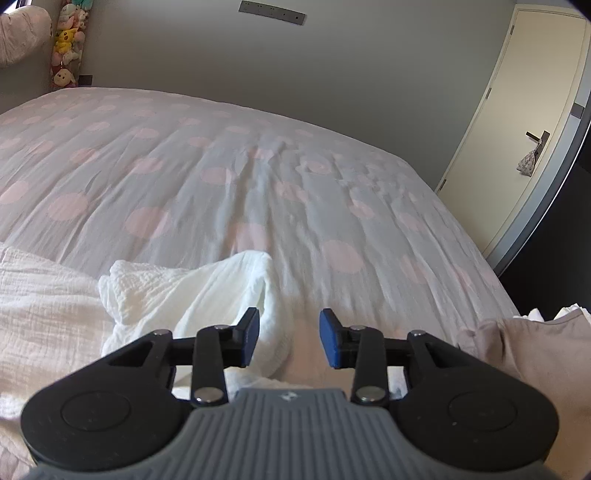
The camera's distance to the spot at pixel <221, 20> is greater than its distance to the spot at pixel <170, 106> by 1.7 feet.
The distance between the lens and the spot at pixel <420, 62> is 4.9 feet.
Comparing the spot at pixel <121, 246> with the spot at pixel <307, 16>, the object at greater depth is the spot at pixel <307, 16>.
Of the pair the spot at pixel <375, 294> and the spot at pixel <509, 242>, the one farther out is the spot at pixel <509, 242>.
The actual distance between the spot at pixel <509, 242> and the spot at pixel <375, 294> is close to 5.1 feet.
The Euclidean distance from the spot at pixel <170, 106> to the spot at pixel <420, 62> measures 5.6 feet.
